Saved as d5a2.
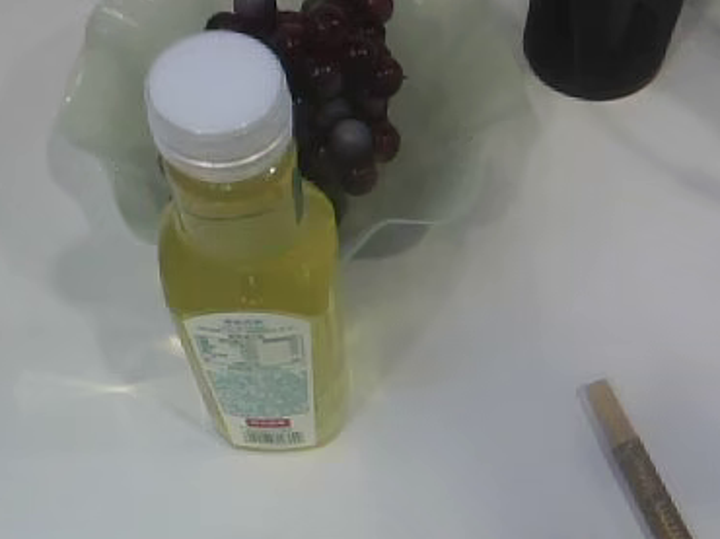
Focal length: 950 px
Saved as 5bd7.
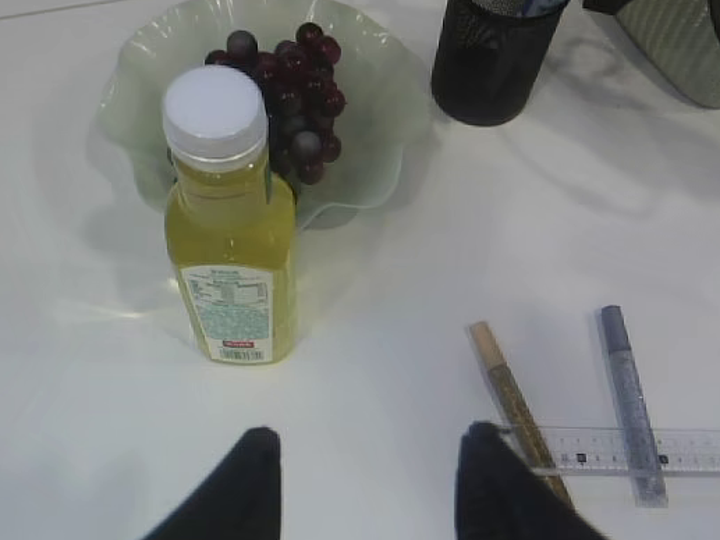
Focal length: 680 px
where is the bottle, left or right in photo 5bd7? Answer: left
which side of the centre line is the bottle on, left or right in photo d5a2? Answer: left
